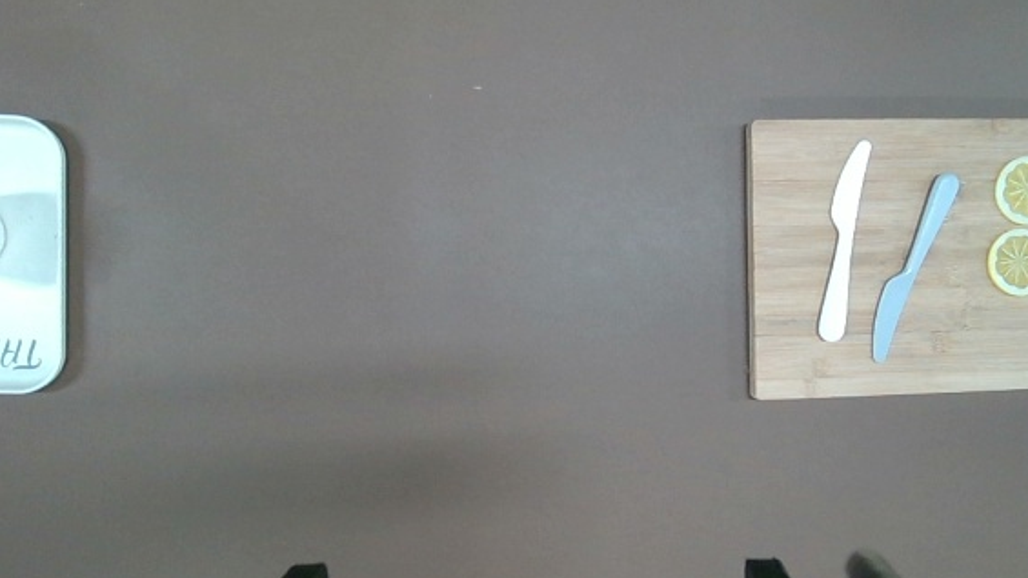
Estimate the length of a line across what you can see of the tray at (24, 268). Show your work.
Actual span ≈ 21.9 cm
Edges: (32, 119), (32, 393)
Span in the image = 393 - 119 = 274 px
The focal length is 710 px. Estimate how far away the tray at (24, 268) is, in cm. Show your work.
Distance = focal length · actual span / span in the image = 710 · 21.9 / 274 = 56.7 cm
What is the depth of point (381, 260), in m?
0.58
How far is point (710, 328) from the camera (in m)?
0.61
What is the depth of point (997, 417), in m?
0.63
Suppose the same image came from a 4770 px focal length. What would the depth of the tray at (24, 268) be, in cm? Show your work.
Distance = focal length · actual span / span in the image = 4770 · 21.9 / 274 = 381.3 cm
